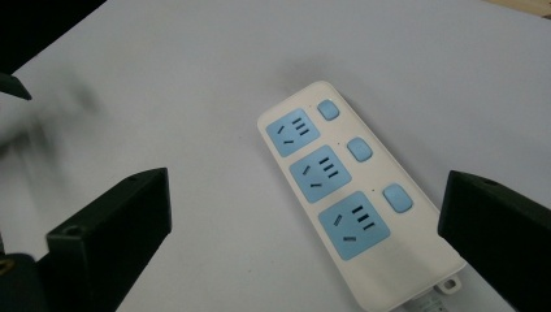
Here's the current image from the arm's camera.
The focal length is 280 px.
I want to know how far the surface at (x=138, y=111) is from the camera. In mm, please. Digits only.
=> 329
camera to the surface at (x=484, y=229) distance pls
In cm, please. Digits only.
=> 7.6
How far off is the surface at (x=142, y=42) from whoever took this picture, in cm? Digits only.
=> 38.8
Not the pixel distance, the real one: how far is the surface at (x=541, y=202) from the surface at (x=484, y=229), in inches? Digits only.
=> 6.0
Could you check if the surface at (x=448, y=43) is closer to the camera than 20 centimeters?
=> Nope
